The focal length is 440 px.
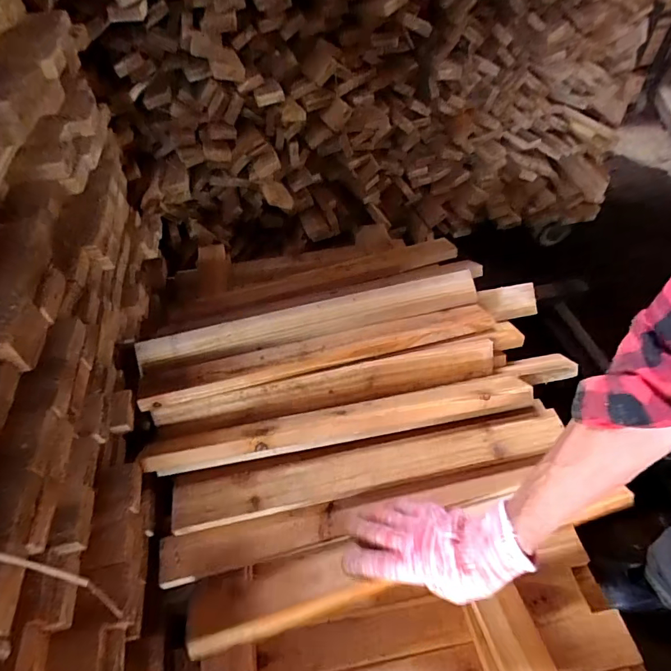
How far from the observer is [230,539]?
527 millimetres

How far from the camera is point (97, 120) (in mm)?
566

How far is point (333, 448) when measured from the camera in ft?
1.895

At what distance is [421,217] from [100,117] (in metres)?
0.813

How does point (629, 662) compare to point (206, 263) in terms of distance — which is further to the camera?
point (206, 263)

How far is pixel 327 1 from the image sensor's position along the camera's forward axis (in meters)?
0.859

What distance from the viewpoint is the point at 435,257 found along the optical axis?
81.7cm

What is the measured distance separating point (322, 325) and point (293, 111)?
44.4 centimetres

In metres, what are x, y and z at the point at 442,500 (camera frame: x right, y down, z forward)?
(0.133, 0.204, 0.549)

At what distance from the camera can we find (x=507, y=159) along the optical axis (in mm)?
1095

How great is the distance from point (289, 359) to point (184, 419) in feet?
0.516

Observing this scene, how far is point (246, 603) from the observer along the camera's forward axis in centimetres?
47.5

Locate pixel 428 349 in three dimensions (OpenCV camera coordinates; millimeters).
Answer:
(131, 19, 627)

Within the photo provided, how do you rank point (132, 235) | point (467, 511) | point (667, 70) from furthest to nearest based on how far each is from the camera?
point (667, 70) → point (132, 235) → point (467, 511)

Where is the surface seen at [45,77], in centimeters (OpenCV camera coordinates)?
(-30.2, -27.0, 46.2)

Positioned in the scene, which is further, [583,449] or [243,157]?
[243,157]

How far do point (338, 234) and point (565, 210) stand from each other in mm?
643

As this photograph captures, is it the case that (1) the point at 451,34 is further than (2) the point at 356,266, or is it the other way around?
(1) the point at 451,34

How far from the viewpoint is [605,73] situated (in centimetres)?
103.5

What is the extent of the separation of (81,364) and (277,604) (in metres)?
0.315

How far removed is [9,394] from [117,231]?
31.0 cm

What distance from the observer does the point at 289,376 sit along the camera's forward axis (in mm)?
592

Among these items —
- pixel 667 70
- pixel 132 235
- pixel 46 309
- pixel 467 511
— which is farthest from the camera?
pixel 667 70
